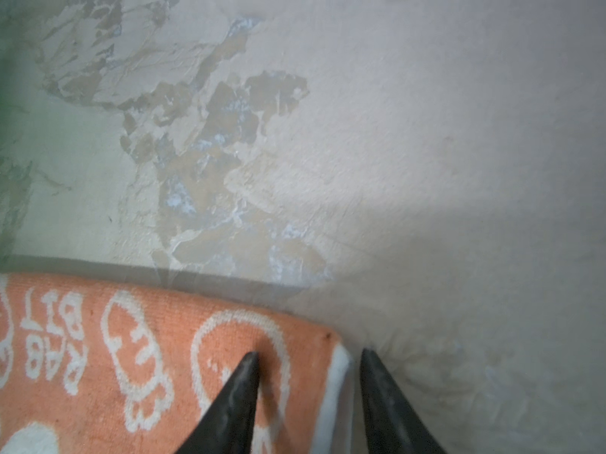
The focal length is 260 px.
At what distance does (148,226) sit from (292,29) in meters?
0.130

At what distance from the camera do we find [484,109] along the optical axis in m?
0.099

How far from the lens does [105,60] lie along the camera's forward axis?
18.9cm

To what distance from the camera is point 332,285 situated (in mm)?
108

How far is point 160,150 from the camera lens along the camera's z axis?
0.155 metres

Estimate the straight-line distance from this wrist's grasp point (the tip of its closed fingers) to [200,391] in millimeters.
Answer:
47

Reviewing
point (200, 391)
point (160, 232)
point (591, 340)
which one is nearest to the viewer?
point (591, 340)

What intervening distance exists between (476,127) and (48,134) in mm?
280

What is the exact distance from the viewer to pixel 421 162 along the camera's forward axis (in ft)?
0.341

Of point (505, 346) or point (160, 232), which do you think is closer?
point (505, 346)

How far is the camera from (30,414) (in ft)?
0.472

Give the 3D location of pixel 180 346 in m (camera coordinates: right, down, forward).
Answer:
(-0.051, 0.047, 0.110)

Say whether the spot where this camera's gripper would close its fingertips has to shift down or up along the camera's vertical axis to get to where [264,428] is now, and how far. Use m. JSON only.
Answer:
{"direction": "down", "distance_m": 0.019}

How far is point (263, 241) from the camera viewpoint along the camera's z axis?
0.122 m

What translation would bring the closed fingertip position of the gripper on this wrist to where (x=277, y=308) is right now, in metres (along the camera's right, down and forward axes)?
(-0.012, -0.016, 0.020)

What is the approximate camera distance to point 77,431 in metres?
0.129

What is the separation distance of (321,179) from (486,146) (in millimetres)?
66

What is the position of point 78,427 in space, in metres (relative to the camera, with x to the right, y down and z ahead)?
(-0.111, 0.093, 0.130)

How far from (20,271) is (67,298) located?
3.41 inches

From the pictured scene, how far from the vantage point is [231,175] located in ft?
0.441

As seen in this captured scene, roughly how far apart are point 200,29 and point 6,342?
0.212 metres

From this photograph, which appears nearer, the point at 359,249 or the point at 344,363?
the point at 344,363

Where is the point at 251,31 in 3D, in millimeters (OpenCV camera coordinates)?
(-30, -106, 147)

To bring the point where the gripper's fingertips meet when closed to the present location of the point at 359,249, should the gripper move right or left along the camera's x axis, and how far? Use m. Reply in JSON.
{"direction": "right", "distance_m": 0.023}

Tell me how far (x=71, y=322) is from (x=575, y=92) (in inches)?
9.45

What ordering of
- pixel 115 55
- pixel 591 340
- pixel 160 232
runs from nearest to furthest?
pixel 591 340
pixel 160 232
pixel 115 55

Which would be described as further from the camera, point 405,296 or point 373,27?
point 373,27
